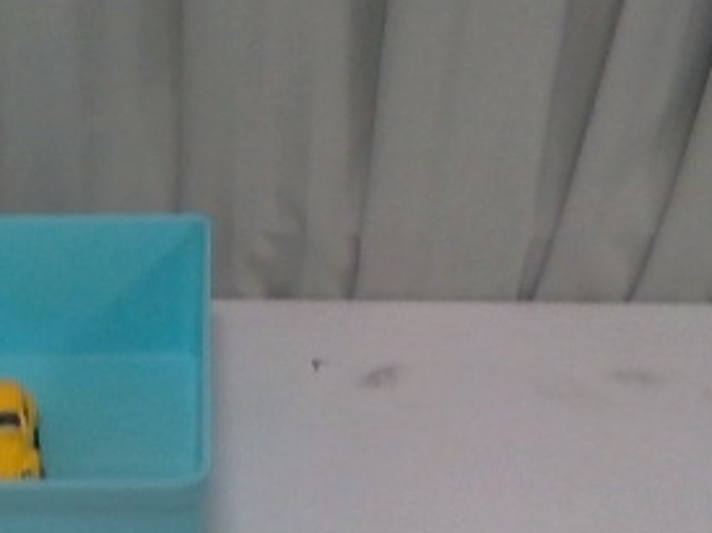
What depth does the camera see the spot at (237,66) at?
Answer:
around 26.6in
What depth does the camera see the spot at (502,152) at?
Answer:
around 28.2in
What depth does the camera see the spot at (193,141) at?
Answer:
around 27.3in
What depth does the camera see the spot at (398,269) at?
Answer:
around 29.2in
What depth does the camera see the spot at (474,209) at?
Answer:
around 28.7in
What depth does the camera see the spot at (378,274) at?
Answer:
around 29.2in
